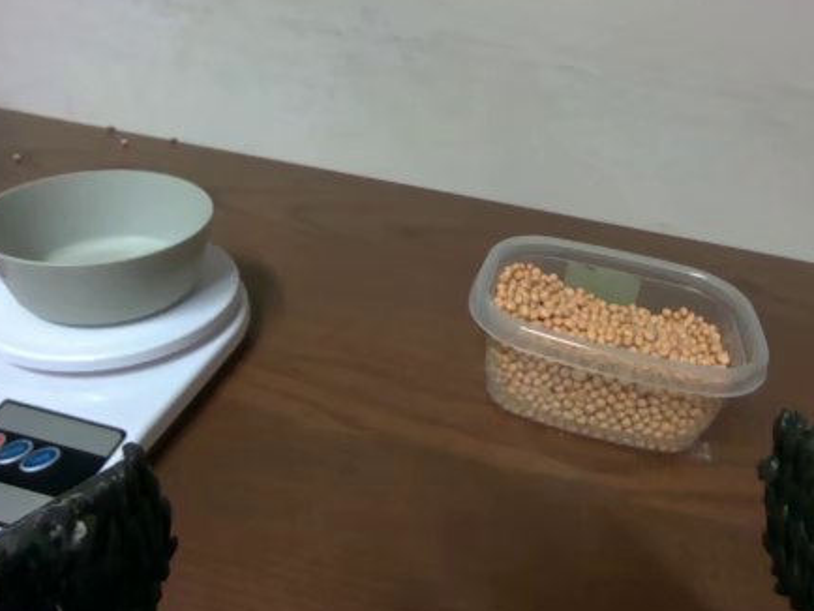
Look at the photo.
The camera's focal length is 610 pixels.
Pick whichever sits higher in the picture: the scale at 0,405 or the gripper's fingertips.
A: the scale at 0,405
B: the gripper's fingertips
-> A
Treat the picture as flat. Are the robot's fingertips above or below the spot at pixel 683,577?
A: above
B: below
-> A
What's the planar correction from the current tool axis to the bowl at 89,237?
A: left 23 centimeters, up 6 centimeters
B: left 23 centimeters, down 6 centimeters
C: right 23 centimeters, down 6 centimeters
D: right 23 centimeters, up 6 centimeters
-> B
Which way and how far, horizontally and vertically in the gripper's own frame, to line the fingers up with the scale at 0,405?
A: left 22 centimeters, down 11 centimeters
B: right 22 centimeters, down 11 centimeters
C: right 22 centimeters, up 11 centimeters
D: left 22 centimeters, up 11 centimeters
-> A
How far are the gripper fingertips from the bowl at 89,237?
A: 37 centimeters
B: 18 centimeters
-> A
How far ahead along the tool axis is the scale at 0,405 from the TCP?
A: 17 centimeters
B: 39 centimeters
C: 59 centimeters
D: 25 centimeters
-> A
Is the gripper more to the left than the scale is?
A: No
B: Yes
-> A
